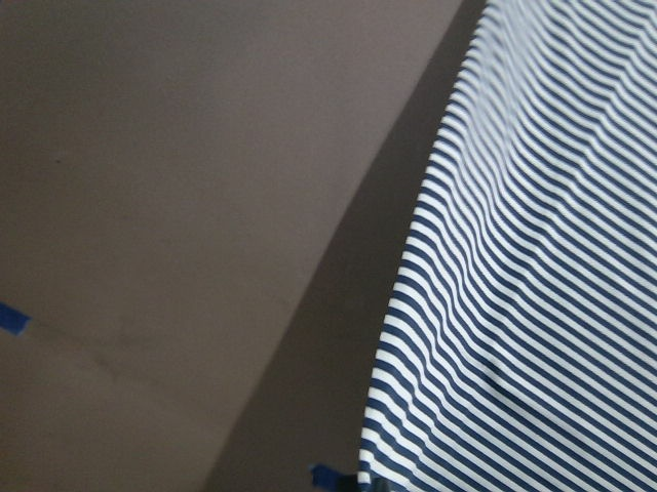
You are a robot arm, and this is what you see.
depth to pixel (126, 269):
8.6 in
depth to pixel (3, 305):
8.4 in
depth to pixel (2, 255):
8.4 in
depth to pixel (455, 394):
8.4 in
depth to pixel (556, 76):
9.6 in
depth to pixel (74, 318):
8.4 in
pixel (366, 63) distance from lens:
9.2 in
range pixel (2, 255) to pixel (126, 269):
2.2 in
